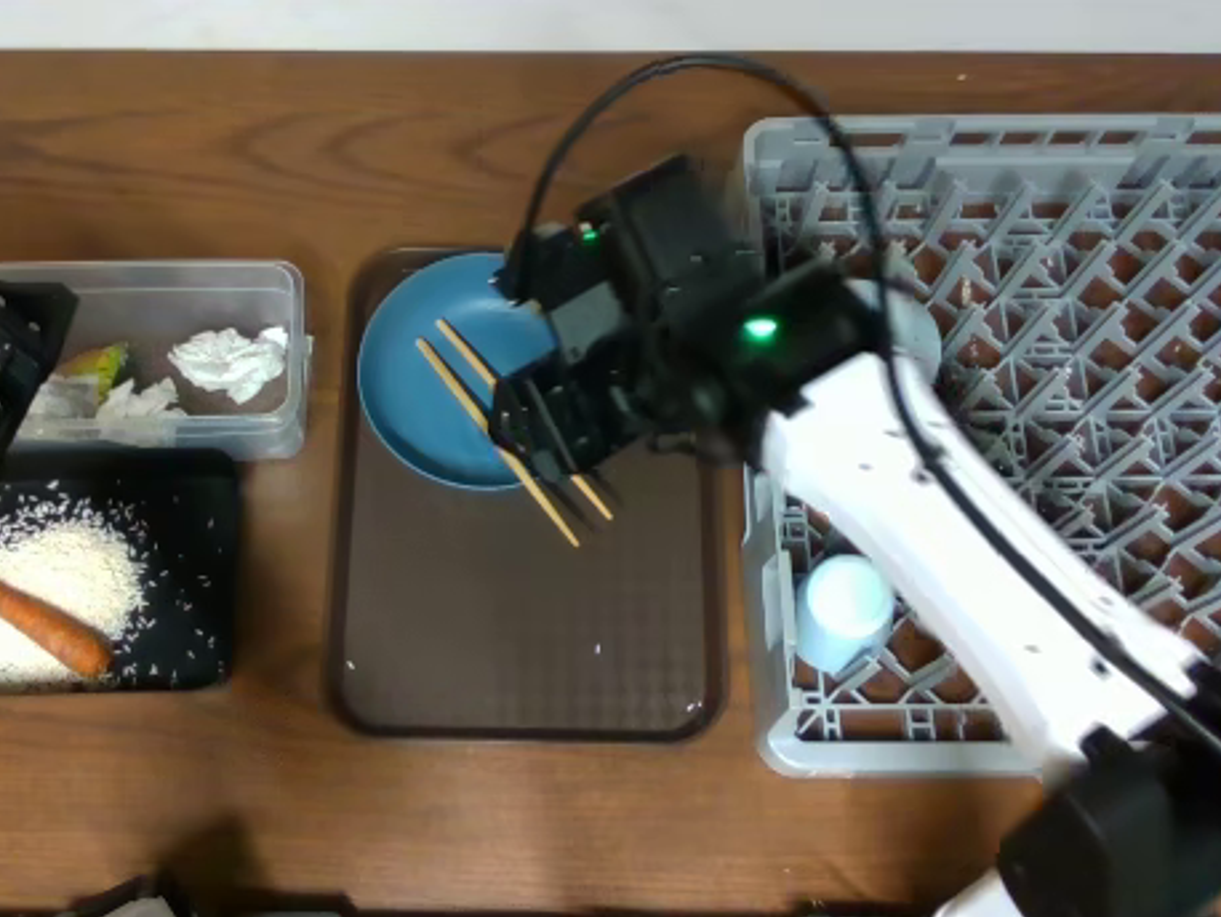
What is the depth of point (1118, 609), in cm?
44.8
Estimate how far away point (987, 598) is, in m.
0.457
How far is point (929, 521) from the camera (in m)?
0.474
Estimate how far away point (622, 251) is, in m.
0.593
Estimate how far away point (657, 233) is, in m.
0.569
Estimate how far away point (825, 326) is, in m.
0.522
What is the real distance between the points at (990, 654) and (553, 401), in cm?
28.1
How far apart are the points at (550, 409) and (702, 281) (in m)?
0.127
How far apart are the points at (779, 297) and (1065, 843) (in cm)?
24.6
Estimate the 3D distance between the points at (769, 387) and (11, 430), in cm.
37.8
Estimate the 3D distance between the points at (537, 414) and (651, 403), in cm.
7.9
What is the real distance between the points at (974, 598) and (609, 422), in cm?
25.4
